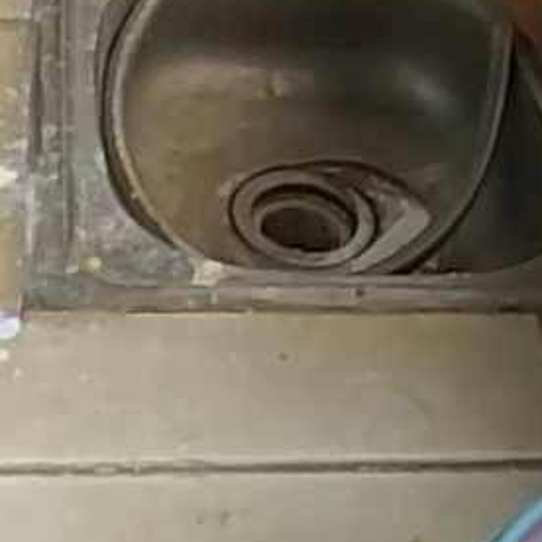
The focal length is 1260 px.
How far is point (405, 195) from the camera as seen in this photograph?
0.994 meters

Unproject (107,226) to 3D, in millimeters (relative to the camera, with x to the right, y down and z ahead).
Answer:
(-100, -27, 762)

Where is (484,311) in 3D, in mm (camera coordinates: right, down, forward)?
(123, 23, 738)

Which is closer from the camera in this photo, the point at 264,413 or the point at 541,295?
the point at 264,413

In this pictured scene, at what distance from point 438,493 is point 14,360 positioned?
9.02 inches

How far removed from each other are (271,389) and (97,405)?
0.093 metres

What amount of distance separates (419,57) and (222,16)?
166mm

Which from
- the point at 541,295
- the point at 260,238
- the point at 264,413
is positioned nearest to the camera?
the point at 264,413

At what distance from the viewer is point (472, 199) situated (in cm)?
93.0

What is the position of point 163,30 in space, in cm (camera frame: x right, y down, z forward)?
(-8.8, -19.8, 102.1)

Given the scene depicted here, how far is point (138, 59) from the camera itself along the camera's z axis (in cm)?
100.6

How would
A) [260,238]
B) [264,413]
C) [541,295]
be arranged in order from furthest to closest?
[260,238] > [541,295] > [264,413]

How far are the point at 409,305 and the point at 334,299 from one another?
45 millimetres

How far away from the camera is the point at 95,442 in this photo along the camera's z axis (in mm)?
630

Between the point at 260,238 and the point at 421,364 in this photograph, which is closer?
the point at 421,364

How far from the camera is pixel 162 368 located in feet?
2.196

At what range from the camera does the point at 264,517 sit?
61.3 cm

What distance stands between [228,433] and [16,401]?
11.0 centimetres

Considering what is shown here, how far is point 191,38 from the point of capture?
1032 mm

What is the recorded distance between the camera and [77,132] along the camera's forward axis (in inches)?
32.37

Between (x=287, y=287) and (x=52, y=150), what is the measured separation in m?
0.188

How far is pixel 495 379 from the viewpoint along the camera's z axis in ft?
2.283
